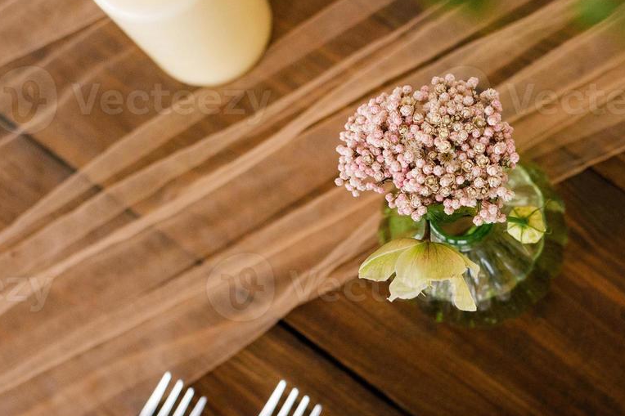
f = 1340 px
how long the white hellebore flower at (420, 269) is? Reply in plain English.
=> 4.6 centimeters or so.
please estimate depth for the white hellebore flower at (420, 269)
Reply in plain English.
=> It's about 54.1 centimeters away.
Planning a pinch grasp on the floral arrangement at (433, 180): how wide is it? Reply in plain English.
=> Looks like 7.2 centimeters.
